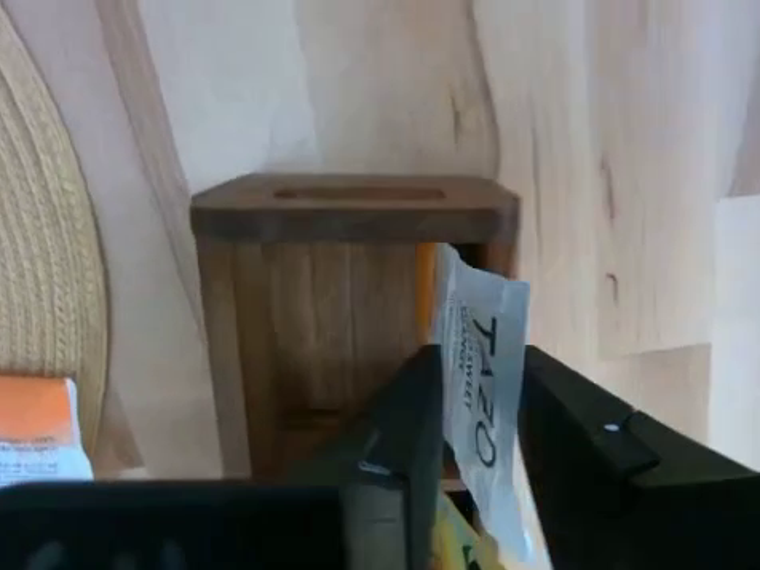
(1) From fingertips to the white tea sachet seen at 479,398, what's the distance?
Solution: 1.3 centimetres
